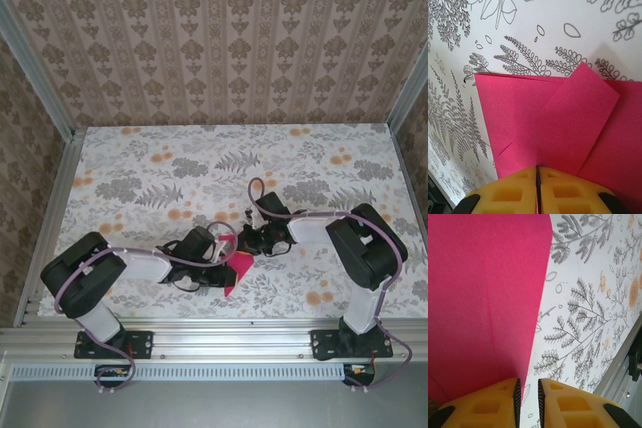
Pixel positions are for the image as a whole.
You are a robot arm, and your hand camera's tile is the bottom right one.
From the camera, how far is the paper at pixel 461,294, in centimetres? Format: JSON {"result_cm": 6.7}
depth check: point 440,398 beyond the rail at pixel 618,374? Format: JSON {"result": false}
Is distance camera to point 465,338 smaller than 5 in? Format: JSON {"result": true}
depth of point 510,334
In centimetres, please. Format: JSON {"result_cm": 8.9}
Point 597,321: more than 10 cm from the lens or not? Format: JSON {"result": true}
